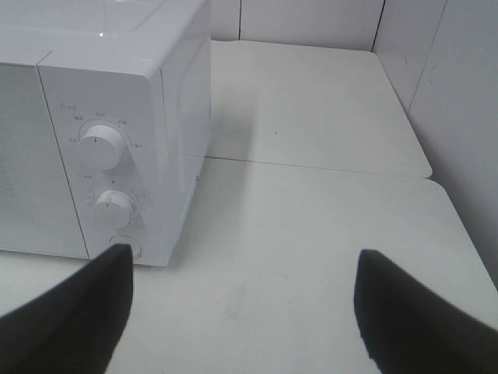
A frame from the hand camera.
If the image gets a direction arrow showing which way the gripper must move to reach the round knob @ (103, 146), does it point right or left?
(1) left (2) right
1
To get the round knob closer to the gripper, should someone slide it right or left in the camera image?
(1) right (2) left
1
